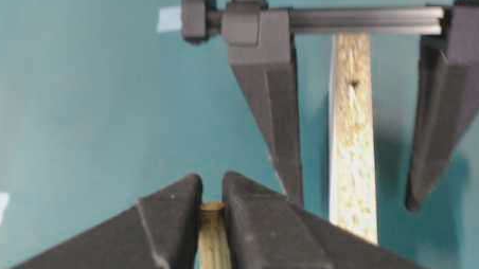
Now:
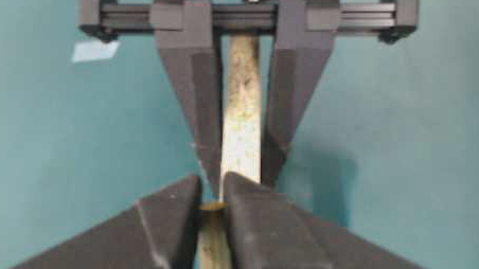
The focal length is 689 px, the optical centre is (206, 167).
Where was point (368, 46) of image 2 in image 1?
hidden
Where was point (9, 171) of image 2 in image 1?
[106, 163]
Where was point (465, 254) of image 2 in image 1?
out of view
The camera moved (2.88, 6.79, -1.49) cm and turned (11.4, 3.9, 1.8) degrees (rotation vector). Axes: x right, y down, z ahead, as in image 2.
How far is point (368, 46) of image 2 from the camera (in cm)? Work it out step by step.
Match in image 1: hidden, so can't triangulate
Depth ~ 45.3 cm
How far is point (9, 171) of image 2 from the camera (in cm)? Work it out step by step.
Match in image 1: (106, 163)
Lens distortion: small
Without the rotation = (106, 163) rotated by (-11.4, -3.9, -1.8) degrees = (57, 307)
Parallax in y = 307 - 171 = 136 px
Pixels from centre = 307 - 167 = 140 px
Depth = (focal length * move down - pixels from centre * move ahead) / parallax = (689 * 6.79 - 140 * (-1.49)) / 136 = (4678.31 - (-208.6)) / 136 = 4886.91 / 136 = 35.9 cm
